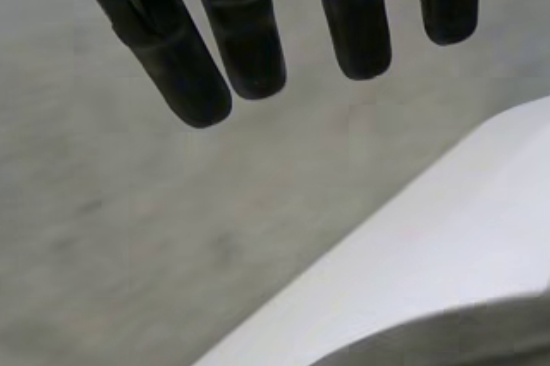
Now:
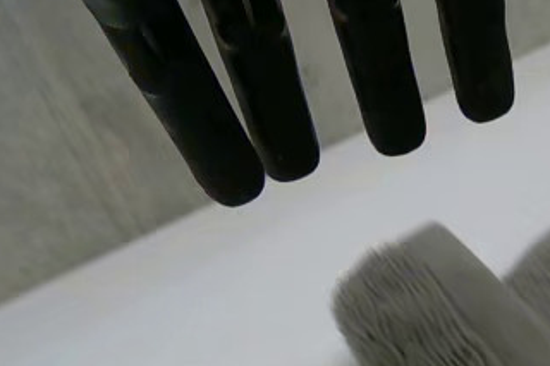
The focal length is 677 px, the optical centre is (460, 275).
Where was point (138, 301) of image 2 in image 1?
out of view
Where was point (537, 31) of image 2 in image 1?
[439, 139]
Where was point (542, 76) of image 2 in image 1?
[446, 186]
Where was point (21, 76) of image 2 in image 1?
out of view
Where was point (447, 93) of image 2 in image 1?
[365, 222]
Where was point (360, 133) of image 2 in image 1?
[287, 285]
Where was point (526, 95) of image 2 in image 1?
[440, 217]
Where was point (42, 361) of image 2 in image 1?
out of view
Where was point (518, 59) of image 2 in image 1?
[427, 169]
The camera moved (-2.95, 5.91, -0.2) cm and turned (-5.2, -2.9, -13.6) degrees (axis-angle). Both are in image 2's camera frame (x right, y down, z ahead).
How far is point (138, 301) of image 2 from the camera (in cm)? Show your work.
Match in image 1: out of view, so can't triangulate
Depth by eye ≈ 44.4 cm
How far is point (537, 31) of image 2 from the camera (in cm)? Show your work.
Match in image 1: (439, 139)
Lens distortion: small
With the camera's turn undone = (439, 139) rotated by (5.2, 2.9, 13.6) degrees = (514, 77)
Shift in y = 77 - 31 = 46 px
Pixels from centre = 77 - 275 = -198 px
Depth = (focal length * move down - pixels from centre * move ahead) / shift = (677 * 5.91 - (-198) * (-0.2)) / 46 = (4001.07 - 39.6) / 46 = 3961.47 / 46 = 86.1 cm
